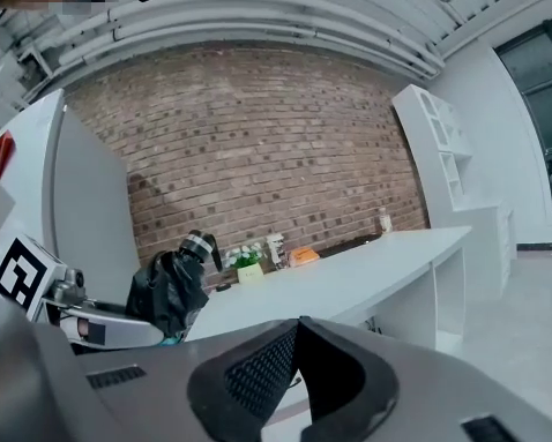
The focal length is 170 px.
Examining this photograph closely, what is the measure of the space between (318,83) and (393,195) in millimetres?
1037

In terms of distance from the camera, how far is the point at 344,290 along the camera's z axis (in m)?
0.44

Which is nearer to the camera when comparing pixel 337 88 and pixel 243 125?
pixel 243 125

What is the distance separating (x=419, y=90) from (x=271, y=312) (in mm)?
1912

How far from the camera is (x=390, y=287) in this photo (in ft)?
1.23

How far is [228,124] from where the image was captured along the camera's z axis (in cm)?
95.6

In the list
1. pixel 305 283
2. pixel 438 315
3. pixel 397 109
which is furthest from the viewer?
pixel 397 109

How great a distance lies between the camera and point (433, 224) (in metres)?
1.11

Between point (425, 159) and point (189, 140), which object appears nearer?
point (189, 140)

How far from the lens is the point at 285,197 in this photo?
978 mm

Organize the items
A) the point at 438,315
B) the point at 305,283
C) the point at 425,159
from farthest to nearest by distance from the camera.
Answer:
the point at 425,159
the point at 438,315
the point at 305,283

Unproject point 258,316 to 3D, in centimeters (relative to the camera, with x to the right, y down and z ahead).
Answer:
(-5.3, 25.5, 43.1)

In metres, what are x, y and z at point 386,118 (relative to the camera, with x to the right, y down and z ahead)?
(0.936, -0.929, 1.237)

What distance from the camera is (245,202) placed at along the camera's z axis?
3.060 feet

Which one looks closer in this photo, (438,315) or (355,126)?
(438,315)

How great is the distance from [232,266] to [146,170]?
0.70 metres

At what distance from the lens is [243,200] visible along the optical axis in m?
0.93

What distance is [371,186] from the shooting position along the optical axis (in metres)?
1.11

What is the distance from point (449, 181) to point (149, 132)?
2.07 m

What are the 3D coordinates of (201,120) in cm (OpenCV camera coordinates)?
(-44.1, -58.0, 92.6)

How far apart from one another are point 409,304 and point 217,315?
799 millimetres

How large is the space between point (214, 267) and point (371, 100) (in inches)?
68.66

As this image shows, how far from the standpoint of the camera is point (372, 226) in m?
1.08
